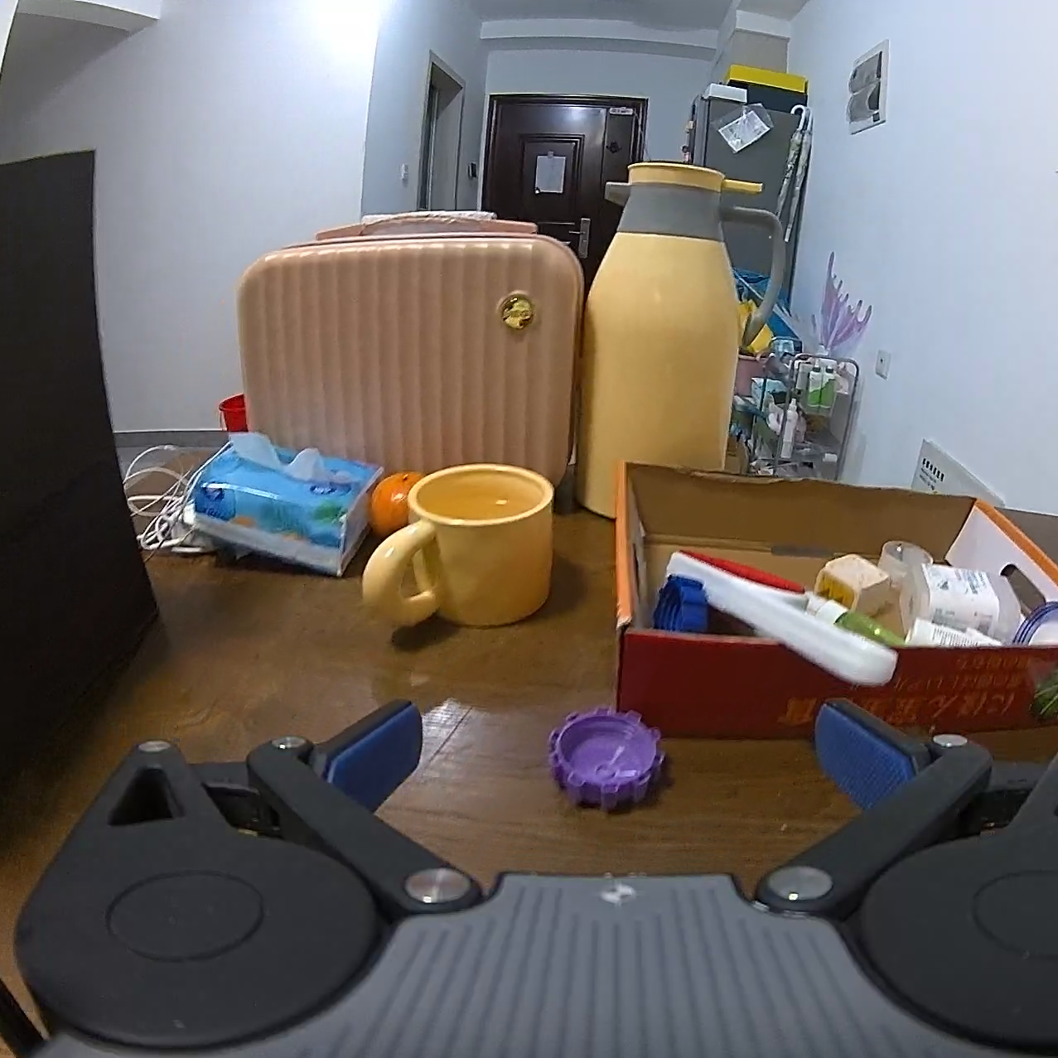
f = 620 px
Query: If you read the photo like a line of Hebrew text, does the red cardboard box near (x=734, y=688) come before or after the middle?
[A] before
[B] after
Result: A
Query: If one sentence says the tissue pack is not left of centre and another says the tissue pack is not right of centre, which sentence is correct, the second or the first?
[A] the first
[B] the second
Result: B
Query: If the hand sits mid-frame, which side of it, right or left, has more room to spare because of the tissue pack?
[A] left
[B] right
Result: B
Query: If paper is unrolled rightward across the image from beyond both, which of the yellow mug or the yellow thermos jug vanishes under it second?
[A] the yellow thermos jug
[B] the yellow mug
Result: A
